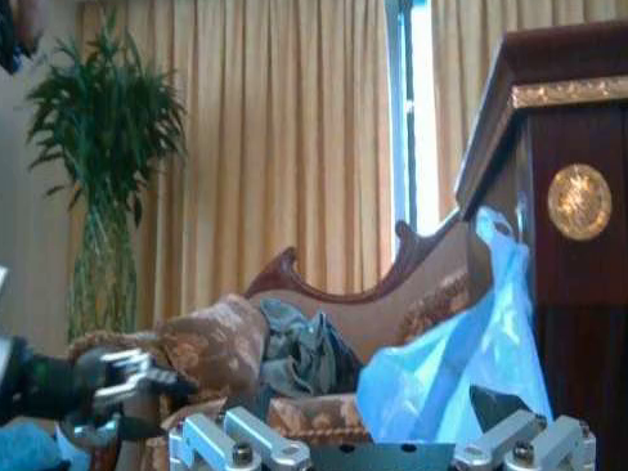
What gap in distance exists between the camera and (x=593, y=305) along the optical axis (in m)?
0.30

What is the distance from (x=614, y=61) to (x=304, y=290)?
181.5 centimetres

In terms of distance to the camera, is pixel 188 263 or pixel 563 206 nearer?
pixel 563 206

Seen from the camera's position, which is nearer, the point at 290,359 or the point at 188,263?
the point at 290,359

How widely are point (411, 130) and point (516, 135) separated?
2392 mm

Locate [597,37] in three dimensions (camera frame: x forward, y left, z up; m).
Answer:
(0.305, -0.216, 0.113)

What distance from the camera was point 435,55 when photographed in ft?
8.55

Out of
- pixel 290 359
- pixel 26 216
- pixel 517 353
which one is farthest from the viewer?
pixel 26 216

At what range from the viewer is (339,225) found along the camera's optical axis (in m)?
2.68

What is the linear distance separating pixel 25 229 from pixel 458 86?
268.6 centimetres

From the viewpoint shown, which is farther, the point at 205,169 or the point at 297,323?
the point at 205,169

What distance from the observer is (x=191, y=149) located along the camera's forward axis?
293.6 centimetres

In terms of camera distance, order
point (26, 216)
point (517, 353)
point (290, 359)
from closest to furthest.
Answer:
point (517, 353)
point (290, 359)
point (26, 216)

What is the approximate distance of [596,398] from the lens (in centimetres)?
30.3

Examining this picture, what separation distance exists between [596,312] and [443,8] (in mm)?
2667

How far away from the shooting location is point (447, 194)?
8.109 ft

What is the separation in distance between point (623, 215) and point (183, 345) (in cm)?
120.6

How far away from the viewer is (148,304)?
291.6 centimetres

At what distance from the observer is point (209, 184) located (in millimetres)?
2898

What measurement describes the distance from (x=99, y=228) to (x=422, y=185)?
1805 mm

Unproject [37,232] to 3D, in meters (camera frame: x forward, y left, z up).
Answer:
(2.679, 1.673, 0.010)

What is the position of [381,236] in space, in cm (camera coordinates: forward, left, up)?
(259.1, -42.6, -0.5)

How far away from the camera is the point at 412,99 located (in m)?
2.67
